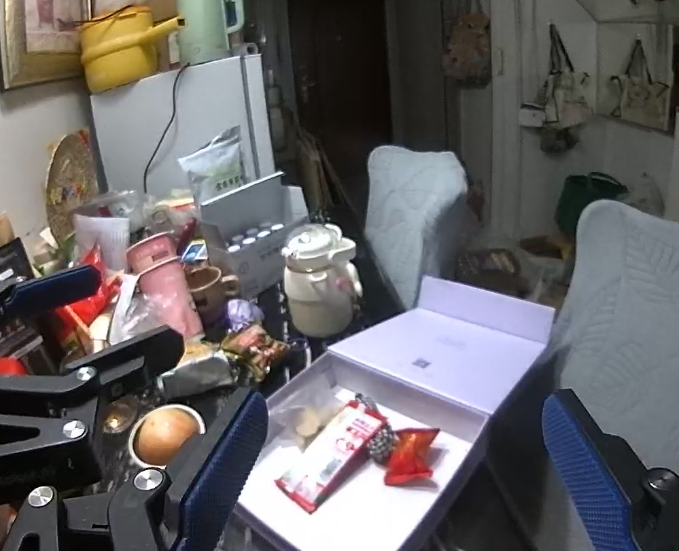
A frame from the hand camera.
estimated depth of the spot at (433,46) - 292 centimeters.
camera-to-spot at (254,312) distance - 69 centimeters.
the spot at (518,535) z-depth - 32 centimeters.
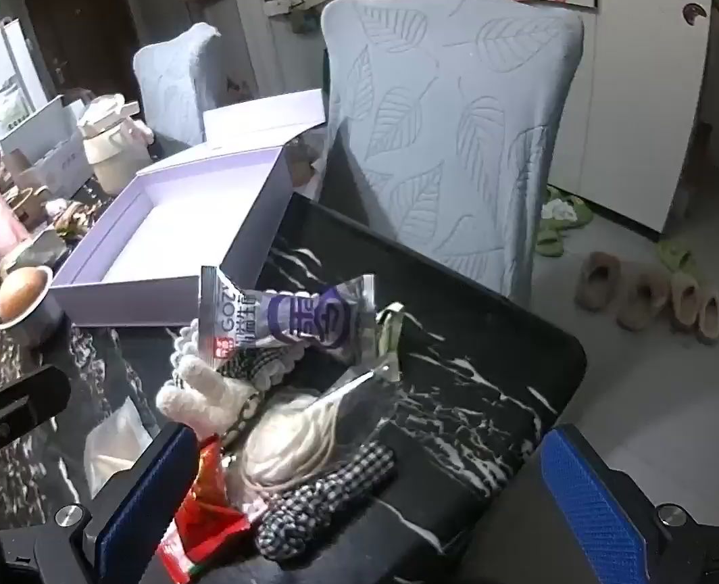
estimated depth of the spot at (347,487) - 22 centimeters.
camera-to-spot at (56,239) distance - 47 centimeters.
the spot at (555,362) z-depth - 27 centimeters.
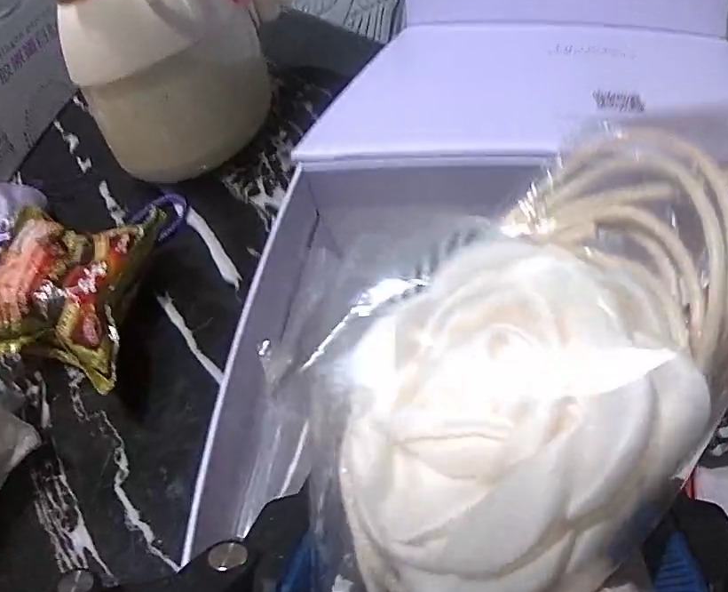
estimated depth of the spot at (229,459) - 13 centimeters.
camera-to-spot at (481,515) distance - 6 centimeters.
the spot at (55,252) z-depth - 22 centimeters.
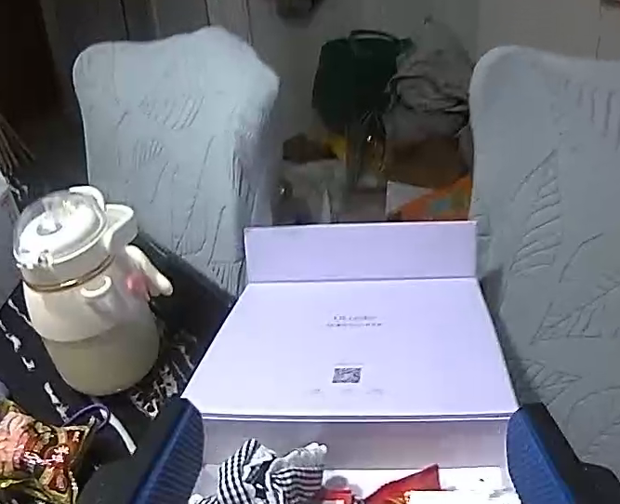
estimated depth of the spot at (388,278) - 54 centimeters.
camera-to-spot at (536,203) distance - 53 centimeters.
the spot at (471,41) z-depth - 193 centimeters.
